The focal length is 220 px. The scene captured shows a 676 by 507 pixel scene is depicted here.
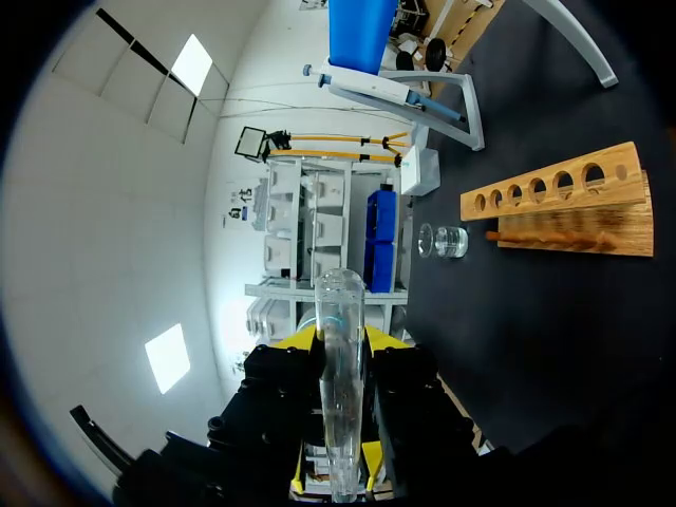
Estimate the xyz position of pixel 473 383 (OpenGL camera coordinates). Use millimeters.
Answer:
(230, -240, -285)

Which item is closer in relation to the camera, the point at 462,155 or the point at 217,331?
the point at 462,155

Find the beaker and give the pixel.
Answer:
[444, 241]

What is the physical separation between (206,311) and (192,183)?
1.57m

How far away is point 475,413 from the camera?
0.25 m

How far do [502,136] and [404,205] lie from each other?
1962 mm

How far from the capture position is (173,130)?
148.0cm

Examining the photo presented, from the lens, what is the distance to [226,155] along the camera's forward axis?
7.445ft

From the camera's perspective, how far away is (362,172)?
2192mm

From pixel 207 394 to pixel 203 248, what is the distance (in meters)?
1.99

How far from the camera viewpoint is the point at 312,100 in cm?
224.1

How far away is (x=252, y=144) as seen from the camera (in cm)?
153.1

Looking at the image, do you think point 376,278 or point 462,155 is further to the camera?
point 376,278

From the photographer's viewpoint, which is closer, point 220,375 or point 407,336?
point 407,336

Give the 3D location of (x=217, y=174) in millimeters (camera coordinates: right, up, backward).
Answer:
(-1510, 866, -2282)

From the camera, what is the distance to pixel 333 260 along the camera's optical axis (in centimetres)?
181.2

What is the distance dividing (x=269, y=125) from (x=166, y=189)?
1.39m

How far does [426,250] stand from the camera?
395mm
